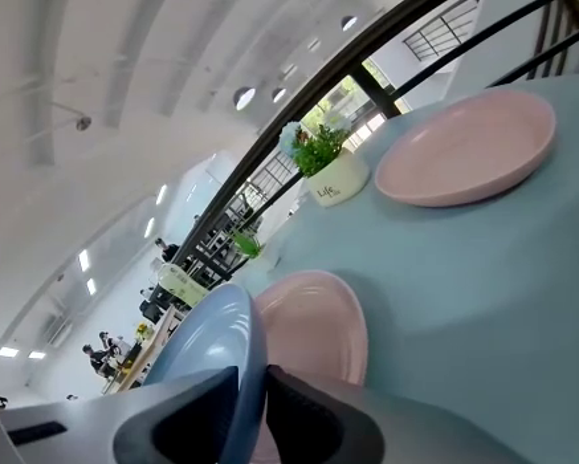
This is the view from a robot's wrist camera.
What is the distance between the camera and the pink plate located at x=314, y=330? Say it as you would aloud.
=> Twenty centimetres
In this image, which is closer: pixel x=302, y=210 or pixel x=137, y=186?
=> Pixel x=302, y=210
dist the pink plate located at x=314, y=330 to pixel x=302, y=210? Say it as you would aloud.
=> Forty-one centimetres
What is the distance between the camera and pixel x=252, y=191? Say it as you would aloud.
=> Five hundred ninety-eight centimetres
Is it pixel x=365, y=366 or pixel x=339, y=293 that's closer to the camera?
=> Pixel x=365, y=366
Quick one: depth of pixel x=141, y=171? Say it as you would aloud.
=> Two hundred eighty-nine centimetres
